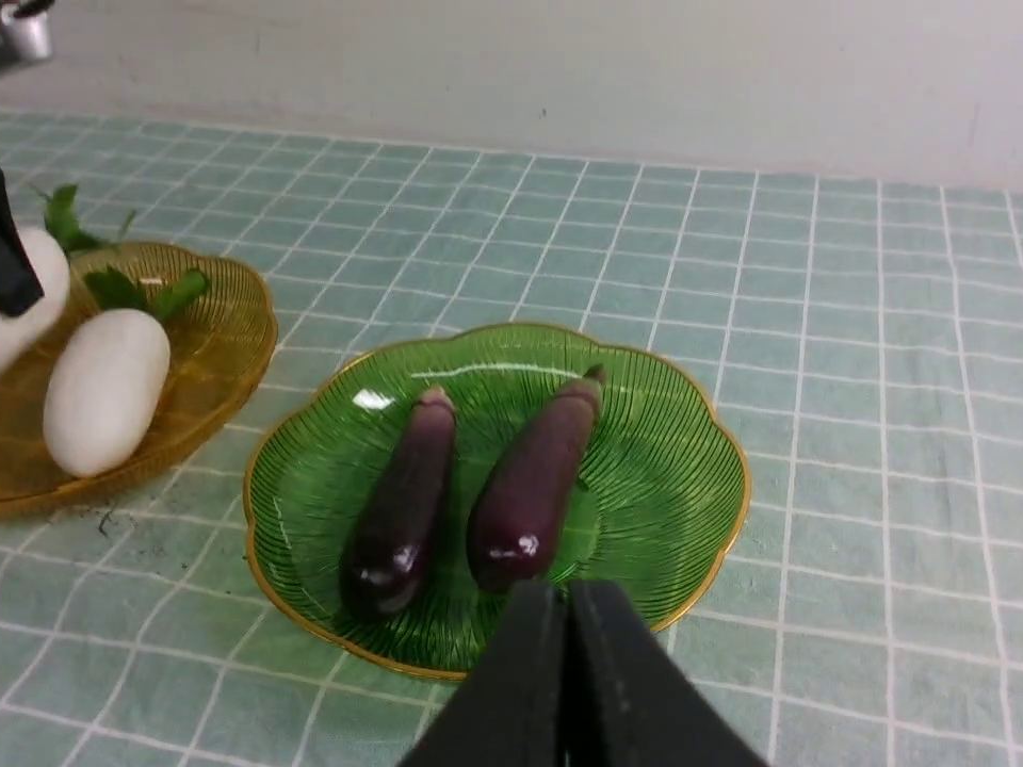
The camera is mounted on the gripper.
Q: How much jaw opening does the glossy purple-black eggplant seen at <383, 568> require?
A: 3.6 cm
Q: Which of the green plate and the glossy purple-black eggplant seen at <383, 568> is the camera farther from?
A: the green plate
